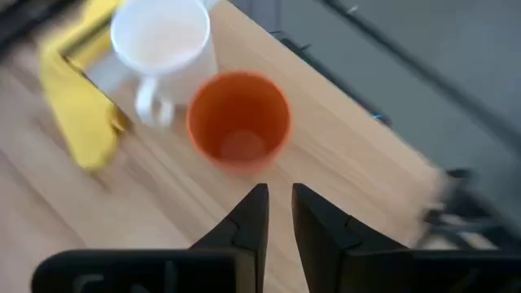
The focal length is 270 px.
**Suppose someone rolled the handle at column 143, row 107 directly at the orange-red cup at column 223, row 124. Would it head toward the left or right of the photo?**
Right.

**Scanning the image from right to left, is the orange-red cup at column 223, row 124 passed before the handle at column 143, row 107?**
Yes.

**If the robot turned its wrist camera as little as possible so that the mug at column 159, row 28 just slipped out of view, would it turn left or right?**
Right.

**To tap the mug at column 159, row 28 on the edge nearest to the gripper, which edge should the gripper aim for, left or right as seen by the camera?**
Right.

